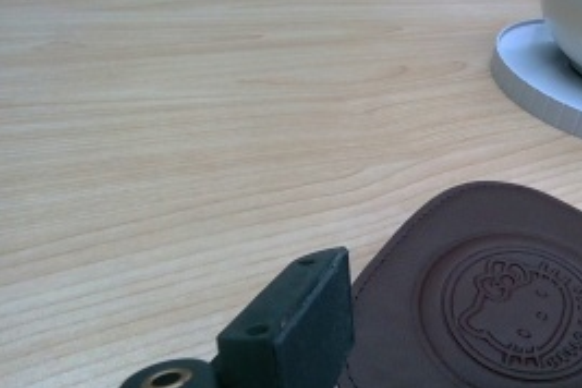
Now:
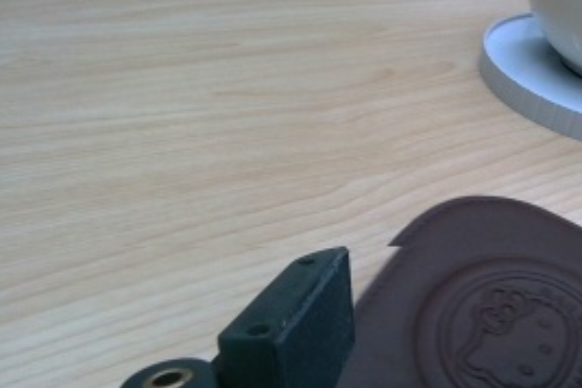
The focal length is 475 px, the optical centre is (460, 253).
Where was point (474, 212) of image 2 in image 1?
[481, 194]
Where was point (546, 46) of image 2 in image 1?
[556, 51]
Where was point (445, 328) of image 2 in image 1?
[452, 293]
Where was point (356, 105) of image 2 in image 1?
[372, 98]
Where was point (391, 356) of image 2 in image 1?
[401, 315]
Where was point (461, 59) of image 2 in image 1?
[473, 60]
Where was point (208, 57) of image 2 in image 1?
[233, 48]
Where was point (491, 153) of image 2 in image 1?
[499, 147]
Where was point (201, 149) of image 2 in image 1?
[226, 131]
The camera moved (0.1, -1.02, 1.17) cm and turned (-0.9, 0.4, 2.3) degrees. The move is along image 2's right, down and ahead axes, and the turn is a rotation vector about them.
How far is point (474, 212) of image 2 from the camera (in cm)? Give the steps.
In image 1: (481, 194)
Lens distortion: small
Without the rotation = (481, 194) rotated by (0.9, -0.4, -2.3) degrees = (475, 186)
Shift in y = 186 - 212 = -26 px
Pixels from centre = 186 - 253 = -67 px
Depth = (focal length × move down - pixels from centre × move ahead) / shift = (475 × (-1.02) - (-67) × 1.17) / (-26) = (-484.5 - (-78.39)) / (-26) = -406.11 / (-26) = 15.6 cm
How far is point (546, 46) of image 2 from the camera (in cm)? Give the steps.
In image 1: (556, 51)
Lens distortion: small
Without the rotation = (556, 51) rotated by (0.9, -0.4, -2.3) degrees = (545, 39)
Shift in y = 39 - 46 = -7 px, too small to triangulate
Depth by eye ≈ 30.7 cm
